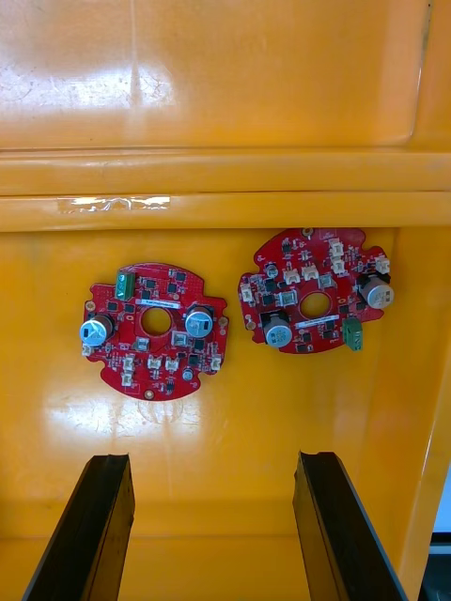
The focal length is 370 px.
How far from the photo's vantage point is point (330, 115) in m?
0.202

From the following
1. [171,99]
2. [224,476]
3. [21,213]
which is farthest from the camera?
[224,476]

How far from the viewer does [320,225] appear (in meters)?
0.158

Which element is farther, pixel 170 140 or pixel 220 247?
pixel 220 247

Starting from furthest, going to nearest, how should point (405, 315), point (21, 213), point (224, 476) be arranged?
point (224, 476) > point (405, 315) > point (21, 213)

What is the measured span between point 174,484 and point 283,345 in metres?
0.157

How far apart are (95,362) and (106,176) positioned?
0.144m

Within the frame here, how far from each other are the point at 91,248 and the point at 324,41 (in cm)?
17.3

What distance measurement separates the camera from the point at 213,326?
0.236 m

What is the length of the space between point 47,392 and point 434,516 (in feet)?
0.888

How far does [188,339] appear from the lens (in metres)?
0.236

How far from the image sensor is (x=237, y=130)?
20.5cm

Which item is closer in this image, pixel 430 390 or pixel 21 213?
pixel 21 213

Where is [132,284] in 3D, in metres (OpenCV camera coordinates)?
(-0.052, -0.005, 0.229)

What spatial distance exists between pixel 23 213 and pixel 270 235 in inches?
5.17

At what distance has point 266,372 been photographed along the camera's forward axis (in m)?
0.257

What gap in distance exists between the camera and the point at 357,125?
0.204 m

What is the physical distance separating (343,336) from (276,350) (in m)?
0.045

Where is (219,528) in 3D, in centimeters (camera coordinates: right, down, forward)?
(0.2, 20.0, 30.8)

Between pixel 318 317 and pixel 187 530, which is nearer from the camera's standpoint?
pixel 318 317

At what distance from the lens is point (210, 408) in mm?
267

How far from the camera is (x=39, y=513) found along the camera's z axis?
0.301 metres

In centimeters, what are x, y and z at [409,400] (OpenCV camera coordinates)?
(11.8, 6.7, 22.5)
